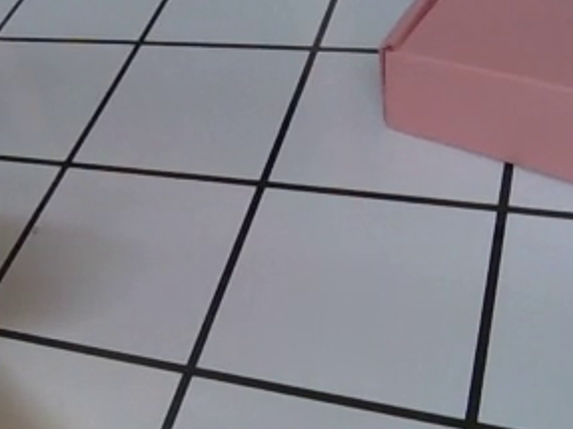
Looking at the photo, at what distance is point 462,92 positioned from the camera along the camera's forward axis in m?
0.339

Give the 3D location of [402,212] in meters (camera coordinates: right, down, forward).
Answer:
(0.046, 0.000, 0.336)

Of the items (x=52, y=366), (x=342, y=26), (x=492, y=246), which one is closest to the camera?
(x=52, y=366)

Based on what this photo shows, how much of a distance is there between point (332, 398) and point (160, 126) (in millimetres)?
176

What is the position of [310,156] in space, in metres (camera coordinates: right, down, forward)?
(0.010, -0.026, 0.366)

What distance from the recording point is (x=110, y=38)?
0.452m

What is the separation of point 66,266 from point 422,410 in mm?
159

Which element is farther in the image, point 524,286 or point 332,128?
point 332,128

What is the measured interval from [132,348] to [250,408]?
5.5 centimetres

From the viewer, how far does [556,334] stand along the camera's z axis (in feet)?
0.948

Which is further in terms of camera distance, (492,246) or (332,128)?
(332,128)

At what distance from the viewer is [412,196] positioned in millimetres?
342

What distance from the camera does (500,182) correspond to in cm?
34.3

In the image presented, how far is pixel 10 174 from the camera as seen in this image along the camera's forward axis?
0.380m

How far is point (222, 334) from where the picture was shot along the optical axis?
0.301m

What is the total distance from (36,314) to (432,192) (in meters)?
0.172

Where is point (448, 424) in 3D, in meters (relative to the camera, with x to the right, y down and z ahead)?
(0.053, 0.070, 0.268)

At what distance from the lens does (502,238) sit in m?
0.322

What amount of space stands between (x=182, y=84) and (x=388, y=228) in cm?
14.6

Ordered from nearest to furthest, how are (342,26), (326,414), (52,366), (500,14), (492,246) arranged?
(326,414), (52,366), (492,246), (500,14), (342,26)

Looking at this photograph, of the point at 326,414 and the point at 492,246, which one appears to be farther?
the point at 492,246

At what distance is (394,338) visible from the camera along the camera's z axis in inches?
11.56

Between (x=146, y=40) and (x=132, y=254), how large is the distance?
161 millimetres
